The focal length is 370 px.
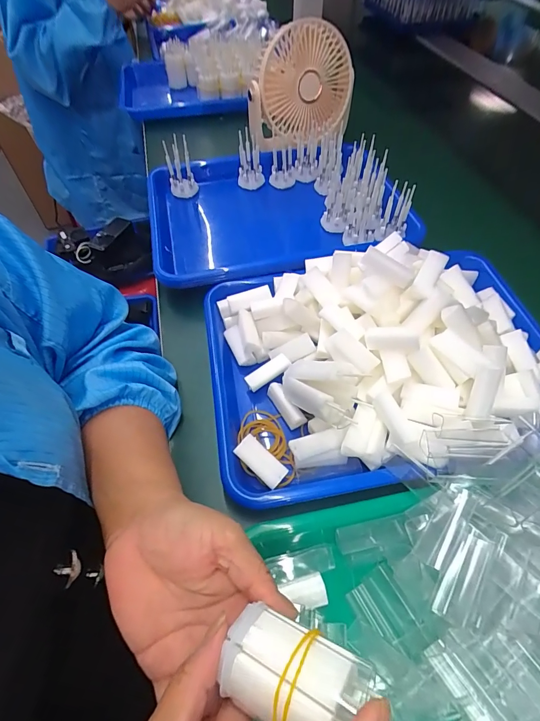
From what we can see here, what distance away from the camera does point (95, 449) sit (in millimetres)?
271

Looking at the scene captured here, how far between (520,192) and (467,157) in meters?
0.171

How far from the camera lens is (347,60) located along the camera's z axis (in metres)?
0.515

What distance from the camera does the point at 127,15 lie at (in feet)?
3.064

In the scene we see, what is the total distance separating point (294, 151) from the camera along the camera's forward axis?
536 mm

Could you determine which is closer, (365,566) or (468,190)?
(365,566)

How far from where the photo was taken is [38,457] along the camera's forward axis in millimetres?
197

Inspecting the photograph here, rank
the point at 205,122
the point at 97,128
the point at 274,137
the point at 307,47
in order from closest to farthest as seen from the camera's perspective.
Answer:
1. the point at 307,47
2. the point at 274,137
3. the point at 205,122
4. the point at 97,128

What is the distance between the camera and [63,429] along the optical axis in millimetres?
228

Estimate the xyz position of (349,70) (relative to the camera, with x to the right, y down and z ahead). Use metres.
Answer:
(0.112, -0.405, 0.516)

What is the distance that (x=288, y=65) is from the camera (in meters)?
0.527

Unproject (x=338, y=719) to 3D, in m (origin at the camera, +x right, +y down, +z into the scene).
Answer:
(0.027, 0.139, 0.143)

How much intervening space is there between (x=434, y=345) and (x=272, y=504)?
19.1 cm

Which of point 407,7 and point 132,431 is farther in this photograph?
point 407,7

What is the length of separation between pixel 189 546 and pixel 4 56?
4.792 ft

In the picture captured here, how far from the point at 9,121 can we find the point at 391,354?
4.861 ft

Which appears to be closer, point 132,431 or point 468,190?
point 132,431

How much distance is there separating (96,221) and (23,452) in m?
1.098

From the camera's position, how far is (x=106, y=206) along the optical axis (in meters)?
1.080

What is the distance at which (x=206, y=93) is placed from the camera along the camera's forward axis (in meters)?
0.673

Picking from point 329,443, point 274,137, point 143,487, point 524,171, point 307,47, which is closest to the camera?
point 143,487

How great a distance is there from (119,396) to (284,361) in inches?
5.87

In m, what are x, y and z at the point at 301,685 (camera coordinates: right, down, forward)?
(0.013, 0.134, 0.152)
